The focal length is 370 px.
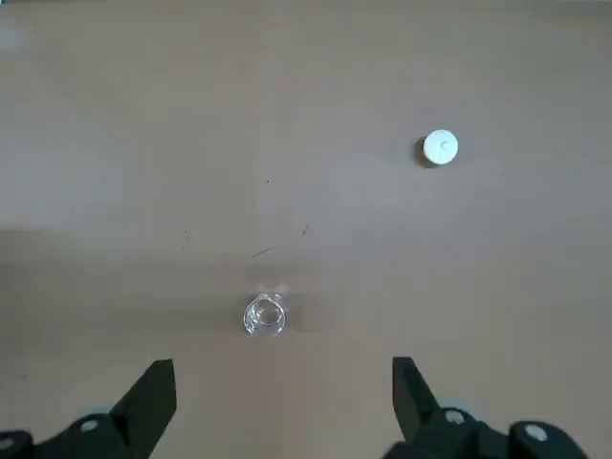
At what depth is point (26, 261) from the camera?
60.4 centimetres

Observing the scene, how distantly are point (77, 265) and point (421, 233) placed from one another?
0.56 metres

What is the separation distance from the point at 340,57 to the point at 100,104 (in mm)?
396

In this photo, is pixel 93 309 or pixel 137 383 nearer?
pixel 137 383

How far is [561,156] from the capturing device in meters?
0.59

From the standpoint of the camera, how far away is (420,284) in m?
0.60

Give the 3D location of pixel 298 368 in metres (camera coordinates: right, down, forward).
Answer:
(-0.014, 0.225, 0.606)

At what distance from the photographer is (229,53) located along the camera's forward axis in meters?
0.59

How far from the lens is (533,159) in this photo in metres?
0.59

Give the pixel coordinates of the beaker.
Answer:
(265, 313)

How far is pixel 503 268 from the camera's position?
0.60 metres

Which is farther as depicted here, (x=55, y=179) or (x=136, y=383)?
(x=55, y=179)

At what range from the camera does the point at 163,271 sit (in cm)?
60.4

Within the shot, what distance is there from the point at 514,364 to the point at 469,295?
137mm

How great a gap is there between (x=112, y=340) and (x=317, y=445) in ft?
1.25

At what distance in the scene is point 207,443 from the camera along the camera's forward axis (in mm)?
610

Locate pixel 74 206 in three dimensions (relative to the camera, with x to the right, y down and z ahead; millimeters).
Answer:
(-382, -41, 602)
